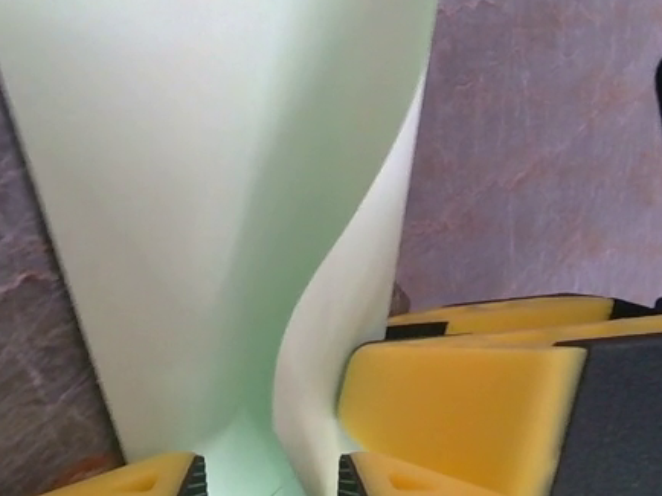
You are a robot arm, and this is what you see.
Query: How far does the spot at (x=319, y=261) lie from the point of view of this shot? Reply in plain English.
Result: Somewhere near 4.6 in.
Query: Of the spot at (x=621, y=348) and the spot at (x=354, y=8), which lies nearer to the camera? Reply in plain English.
Result: The spot at (x=621, y=348), I think.
Query: How much distance separates the camera from the spot at (x=209, y=19)? Reply in plain English.
Result: The spot at (x=209, y=19) sits about 3.6 in away.
Query: How much distance separates the camera from the spot at (x=307, y=362)? Reply in plain English.
Result: Somewhere near 3.9 in.
Query: In the actual world, the spot at (x=319, y=261) is how far from the spot at (x=208, y=194)? Reply in plain English.
Result: About 1.2 in.
Query: The spot at (x=217, y=14) — depth? Reply in plain English.
Result: 3.6 in.
Query: How far back from the lens is the spot at (x=208, y=194)? Reply in plain English.
Result: Somewhere near 3.7 in.
Query: Can you measure the spot at (x=354, y=8) to the spot at (x=307, y=362)? Reply in plain English.
Result: Just about 2.7 in.
